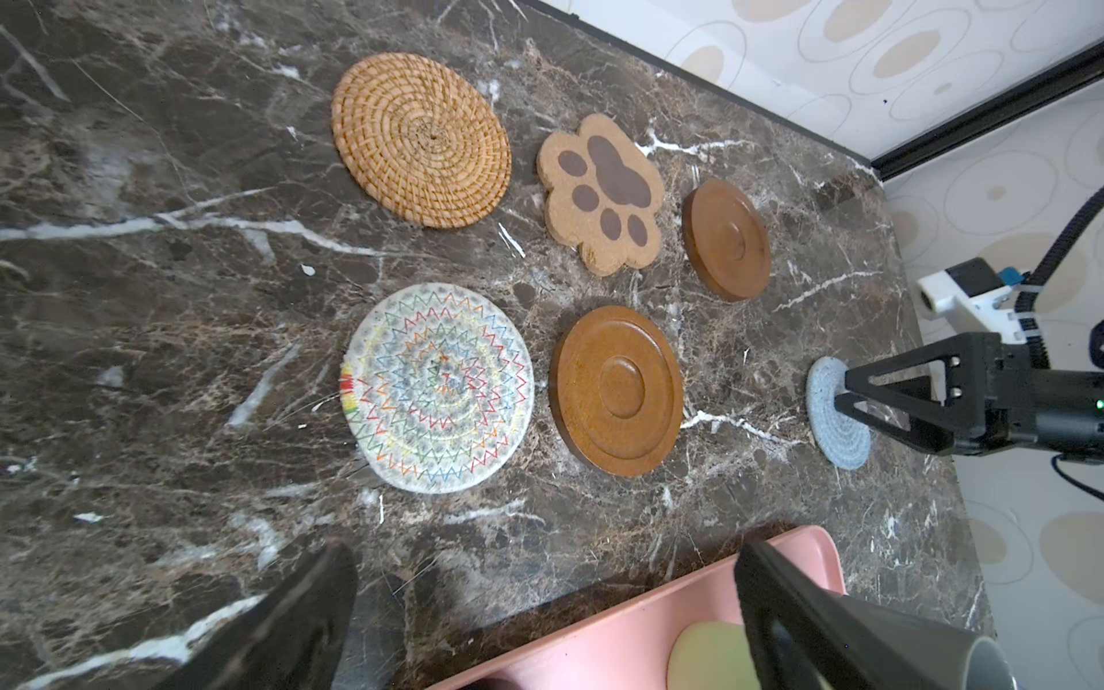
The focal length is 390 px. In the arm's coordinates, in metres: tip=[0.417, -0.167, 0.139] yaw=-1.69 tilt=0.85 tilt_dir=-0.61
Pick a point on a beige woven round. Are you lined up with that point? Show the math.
Beige woven round: at (420, 135)
Where the gripper would land if it went straight down: (428, 510)
Offset right in the image: about -0.021 m
Offset up in the image: about 0.202 m
Image right, in the arm's axes = (cos(yaw), sin(yaw)) = (cos(-1.69), sin(-1.69)) = (-0.119, -0.993)
Image up, in the arm's axes = (-sin(yaw), cos(yaw)) = (0.993, -0.119)
Move = offset right * image right + offset up * image up = -0.021 * (-0.119, -0.993) + 0.202 * (0.993, -0.119) = (0.203, -0.003) m
New position = tip + move = (0.417, -0.167) + (0.203, -0.003) = (0.620, -0.170) m
Length of the move = sqrt(0.203^2 + (-0.003)^2) = 0.203 m
Lined up (within 0.02 m)? 0.203 >= 0.02, so no
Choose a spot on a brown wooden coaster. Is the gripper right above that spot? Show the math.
Brown wooden coaster: at (615, 379)
Where the gripper would land if it went straight down: (428, 510)
Offset right in the image: about 0.120 m
Offset up in the image: about 0.073 m
Image right, in the arm's axes = (cos(yaw), sin(yaw)) = (cos(-1.69), sin(-1.69)) = (-0.119, -0.993)
Image up, in the arm's axes = (-sin(yaw), cos(yaw)) = (0.993, -0.119)
Move = offset right * image right + offset up * image up = 0.120 * (-0.119, -0.993) + 0.073 * (0.993, -0.119) = (0.058, -0.128) m
New position = tip + move = (0.417, -0.167) + (0.058, -0.128) = (0.475, -0.295) m
Length of the move = sqrt(0.058^2 + (-0.128)^2) = 0.141 m
Lined up (within 0.02 m)? 0.141 >= 0.02, so no
